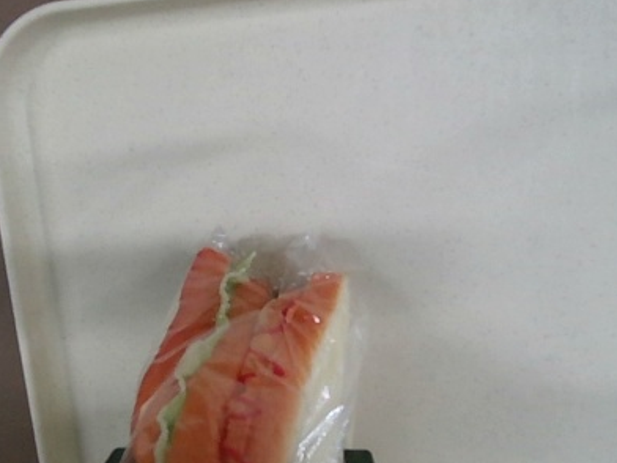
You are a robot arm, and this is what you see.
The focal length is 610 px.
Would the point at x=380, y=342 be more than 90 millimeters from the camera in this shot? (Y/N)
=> Y.
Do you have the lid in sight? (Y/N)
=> N.
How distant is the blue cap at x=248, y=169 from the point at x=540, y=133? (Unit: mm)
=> There isn't a blue cap in this view.
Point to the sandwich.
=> x=240, y=414
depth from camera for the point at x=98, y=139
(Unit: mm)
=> Approximately 219 millimeters.
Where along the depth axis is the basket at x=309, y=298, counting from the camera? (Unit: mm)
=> I don't see any basket in this image.
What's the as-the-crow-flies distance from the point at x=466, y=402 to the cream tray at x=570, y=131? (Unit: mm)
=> approx 99 millimeters
